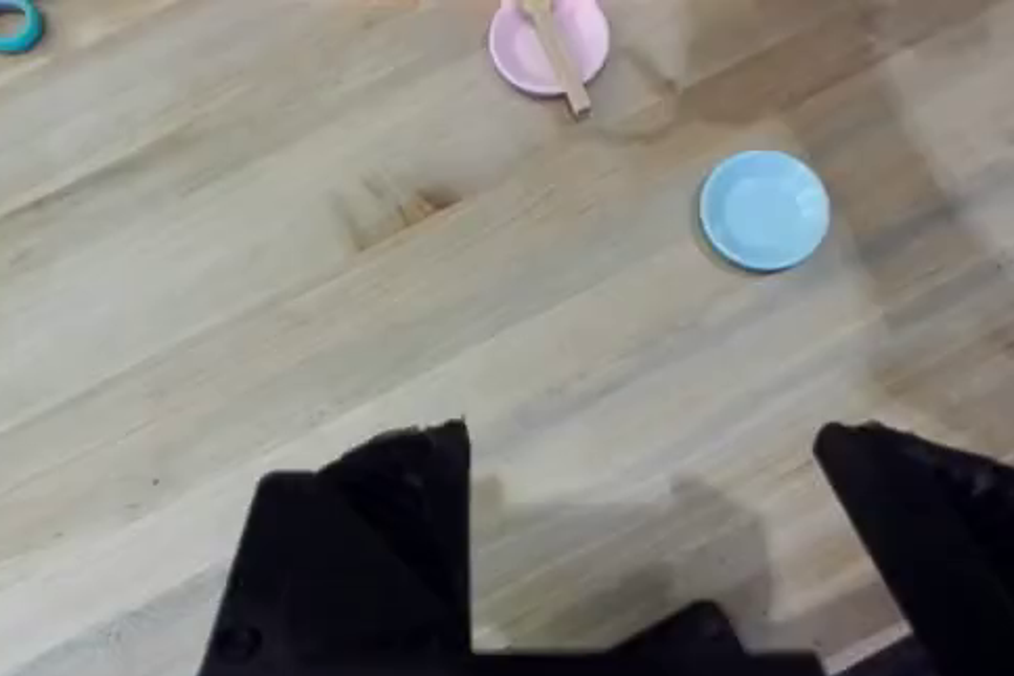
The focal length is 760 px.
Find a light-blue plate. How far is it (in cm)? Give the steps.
Location: (763, 195)
Edges: (700, 211), (828, 211)
Apparent span = 828 - 700 = 128 px
Physical span: about 7.9 cm
Depth = focal length * physical span / apparent span = 760 * 7.9 / 128 = 46.9 cm
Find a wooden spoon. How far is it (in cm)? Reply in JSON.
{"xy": [572, 82], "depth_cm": 49.6}
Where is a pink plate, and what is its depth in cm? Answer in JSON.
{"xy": [512, 38], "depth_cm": 51.2}
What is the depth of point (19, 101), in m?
0.525
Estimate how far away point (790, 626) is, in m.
0.441
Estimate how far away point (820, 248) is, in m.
0.481
